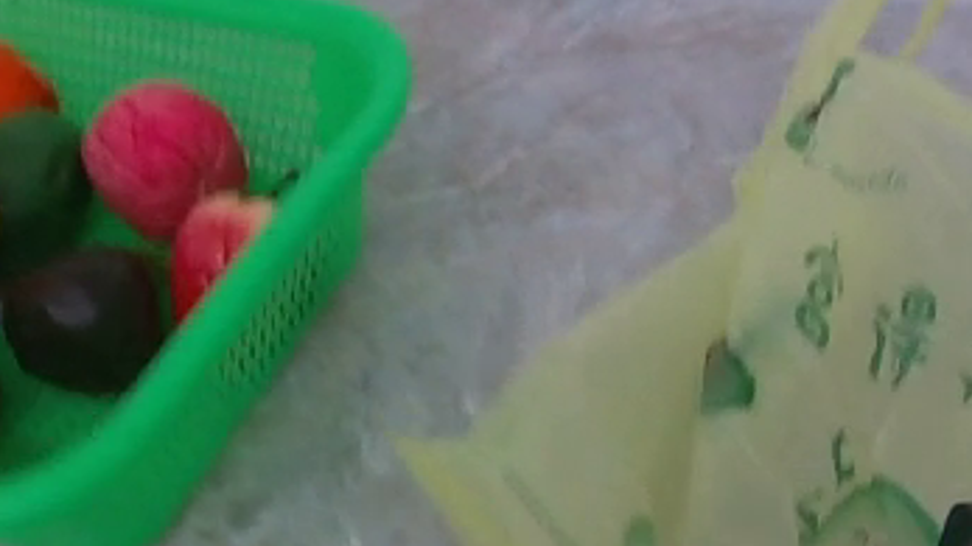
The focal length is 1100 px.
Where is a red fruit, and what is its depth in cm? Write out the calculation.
Position in the image: (158, 147)
Edges: (101, 196), (220, 112)
Size in pixels = sqrt((220 - 101)^2 + (196 - 112)^2) = 146 px
True size: about 6.2 cm
Distance from the camera = focal length * true size / size in pixels = 1100 * 6.2 / 146 = 46.7 cm
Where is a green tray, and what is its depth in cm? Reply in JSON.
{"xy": [91, 477], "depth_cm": 30.0}
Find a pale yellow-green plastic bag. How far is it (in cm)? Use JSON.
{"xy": [931, 320], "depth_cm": 31.9}
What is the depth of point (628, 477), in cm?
30.5
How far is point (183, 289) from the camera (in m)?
0.430
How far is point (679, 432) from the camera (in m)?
0.323
